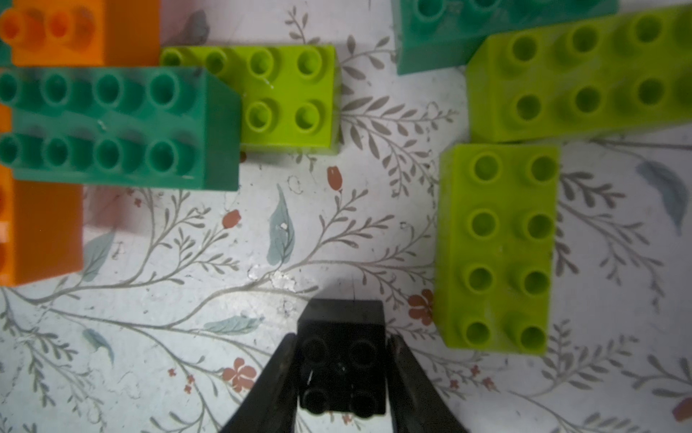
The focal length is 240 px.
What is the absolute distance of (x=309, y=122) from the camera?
8.5cm

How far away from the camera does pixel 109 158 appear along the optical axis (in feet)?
0.227

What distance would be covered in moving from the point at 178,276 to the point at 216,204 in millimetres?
37

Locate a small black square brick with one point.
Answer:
(342, 359)

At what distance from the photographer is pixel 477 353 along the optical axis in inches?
3.92

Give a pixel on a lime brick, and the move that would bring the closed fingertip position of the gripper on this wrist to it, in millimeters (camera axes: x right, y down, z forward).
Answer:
(495,247), offset (48, -40, -19)

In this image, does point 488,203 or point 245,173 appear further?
point 245,173

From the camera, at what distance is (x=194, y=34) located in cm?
10.7

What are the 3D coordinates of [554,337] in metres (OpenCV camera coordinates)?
(0.084, 0.046, 0.096)

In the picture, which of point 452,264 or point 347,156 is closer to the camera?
point 452,264

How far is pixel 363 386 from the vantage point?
82 mm

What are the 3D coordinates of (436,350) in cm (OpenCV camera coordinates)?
(3.9, 5.4, 10.1)

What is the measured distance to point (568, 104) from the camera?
0.071m

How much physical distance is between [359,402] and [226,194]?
9.2 centimetres

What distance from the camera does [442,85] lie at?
0.315ft

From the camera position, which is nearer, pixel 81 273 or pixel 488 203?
pixel 488 203

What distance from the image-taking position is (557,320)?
0.096m

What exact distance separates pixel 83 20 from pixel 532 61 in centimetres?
13.3

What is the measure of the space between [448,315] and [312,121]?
0.076 meters
